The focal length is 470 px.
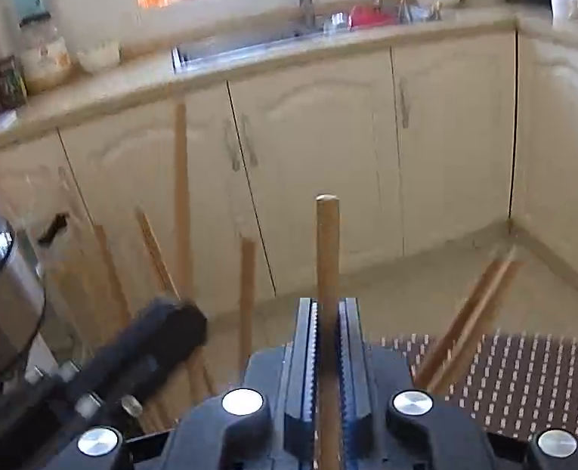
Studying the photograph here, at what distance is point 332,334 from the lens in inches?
4.26

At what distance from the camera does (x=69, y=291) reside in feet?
3.762

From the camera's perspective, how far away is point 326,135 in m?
1.182

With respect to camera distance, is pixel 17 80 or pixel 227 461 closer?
pixel 227 461

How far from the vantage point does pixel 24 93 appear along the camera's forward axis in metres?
1.192

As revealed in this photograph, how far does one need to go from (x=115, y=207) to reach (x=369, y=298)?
785 millimetres

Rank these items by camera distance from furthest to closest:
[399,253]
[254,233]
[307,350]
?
[399,253], [254,233], [307,350]

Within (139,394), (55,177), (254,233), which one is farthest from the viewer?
(254,233)

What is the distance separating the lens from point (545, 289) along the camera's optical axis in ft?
4.218

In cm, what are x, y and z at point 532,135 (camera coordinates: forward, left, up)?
(126.9, -74.5, 29.8)

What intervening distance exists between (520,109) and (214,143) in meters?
0.927

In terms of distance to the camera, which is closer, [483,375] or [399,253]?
[483,375]

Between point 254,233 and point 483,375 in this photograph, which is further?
point 254,233

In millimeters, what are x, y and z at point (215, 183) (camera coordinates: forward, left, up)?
(1166, 186, 129)

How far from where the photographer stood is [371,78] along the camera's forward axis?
3.725 feet

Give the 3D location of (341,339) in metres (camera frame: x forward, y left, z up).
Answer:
(0.098, -0.011, -0.023)

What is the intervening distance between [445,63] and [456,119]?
0.574 ft

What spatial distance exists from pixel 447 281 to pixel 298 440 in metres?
1.425

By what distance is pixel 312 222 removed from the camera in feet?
4.276

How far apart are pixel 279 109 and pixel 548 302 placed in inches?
37.90

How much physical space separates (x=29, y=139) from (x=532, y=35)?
1371 millimetres

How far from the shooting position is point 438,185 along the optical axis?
1.361m

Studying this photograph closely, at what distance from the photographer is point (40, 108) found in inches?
42.15
